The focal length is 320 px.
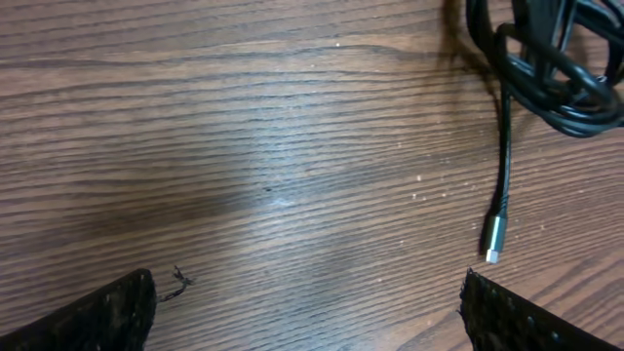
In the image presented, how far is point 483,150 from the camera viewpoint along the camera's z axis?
0.642ft

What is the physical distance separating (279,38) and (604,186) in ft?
0.806

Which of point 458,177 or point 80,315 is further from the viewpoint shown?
point 458,177

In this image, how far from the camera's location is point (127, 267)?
143 mm

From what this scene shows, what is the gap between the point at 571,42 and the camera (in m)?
0.218

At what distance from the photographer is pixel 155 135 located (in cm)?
14.7

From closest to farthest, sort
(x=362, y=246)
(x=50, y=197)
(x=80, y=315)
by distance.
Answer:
(x=80, y=315), (x=50, y=197), (x=362, y=246)

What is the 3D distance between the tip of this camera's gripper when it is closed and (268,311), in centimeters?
7.5

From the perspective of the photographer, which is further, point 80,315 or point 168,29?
point 168,29

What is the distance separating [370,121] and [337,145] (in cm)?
2.4

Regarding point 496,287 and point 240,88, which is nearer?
point 496,287

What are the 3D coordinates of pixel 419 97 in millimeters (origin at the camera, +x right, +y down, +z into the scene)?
(62, -46, 185)

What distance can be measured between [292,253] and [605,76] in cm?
23.2

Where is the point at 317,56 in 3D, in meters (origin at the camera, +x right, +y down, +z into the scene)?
(0.002, -0.064, 0.169)

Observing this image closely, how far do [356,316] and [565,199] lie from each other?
6.49 inches

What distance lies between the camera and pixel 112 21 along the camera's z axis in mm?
144

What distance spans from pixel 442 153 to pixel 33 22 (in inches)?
8.30

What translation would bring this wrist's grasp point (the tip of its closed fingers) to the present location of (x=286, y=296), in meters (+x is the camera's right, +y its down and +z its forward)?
(-0.013, 0.028, 0.066)

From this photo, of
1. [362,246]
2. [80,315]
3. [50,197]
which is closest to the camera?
[80,315]

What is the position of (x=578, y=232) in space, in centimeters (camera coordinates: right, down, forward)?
(18.3, 3.9, 21.5)

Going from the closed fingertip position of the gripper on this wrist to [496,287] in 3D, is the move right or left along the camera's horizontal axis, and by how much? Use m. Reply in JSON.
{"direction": "right", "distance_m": 0.048}

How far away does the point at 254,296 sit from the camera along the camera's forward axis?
15.7 centimetres

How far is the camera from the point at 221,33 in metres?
0.156

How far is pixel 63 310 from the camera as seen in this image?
6.6cm

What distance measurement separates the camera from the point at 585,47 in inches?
8.70

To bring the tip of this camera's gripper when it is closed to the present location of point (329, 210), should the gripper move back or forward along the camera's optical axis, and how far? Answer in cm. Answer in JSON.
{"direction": "forward", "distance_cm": 7.3}
